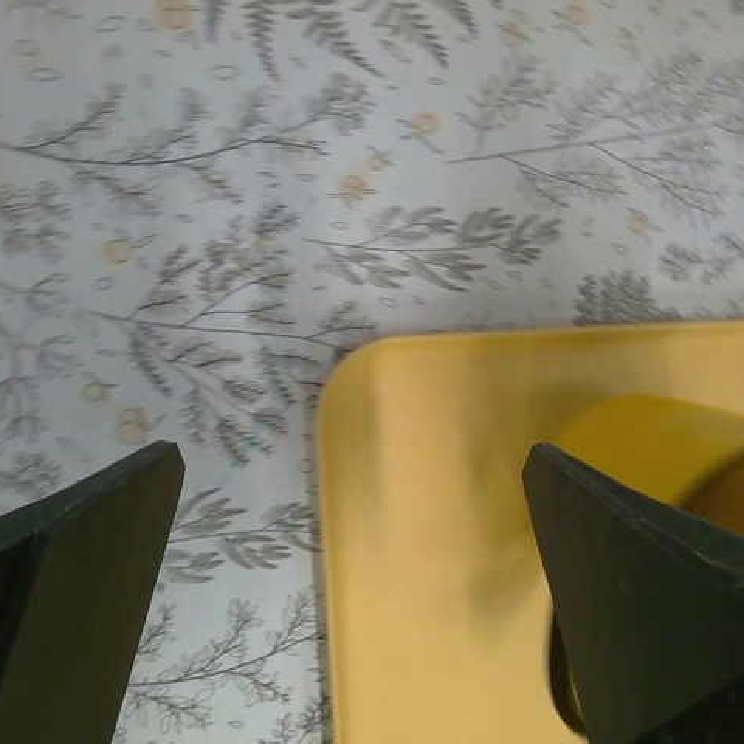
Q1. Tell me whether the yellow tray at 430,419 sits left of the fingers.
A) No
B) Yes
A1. A

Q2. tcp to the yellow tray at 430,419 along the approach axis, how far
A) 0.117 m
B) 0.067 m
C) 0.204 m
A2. B

